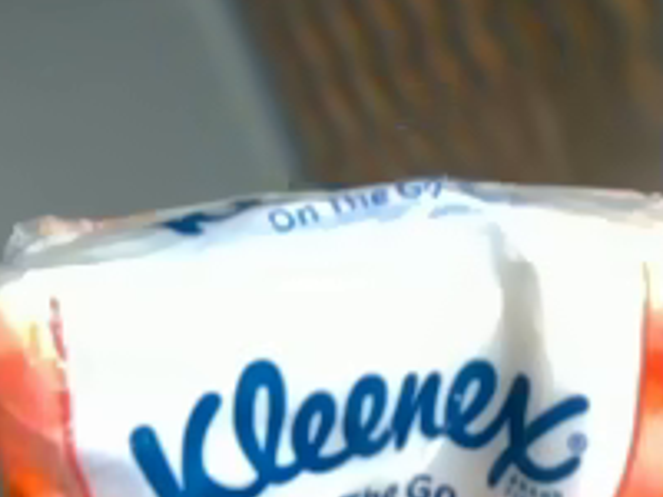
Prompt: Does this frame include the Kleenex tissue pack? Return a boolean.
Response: True

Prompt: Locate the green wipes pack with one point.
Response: No green wipes pack in view

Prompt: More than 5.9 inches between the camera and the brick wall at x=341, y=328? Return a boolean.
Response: No brick wall in this image

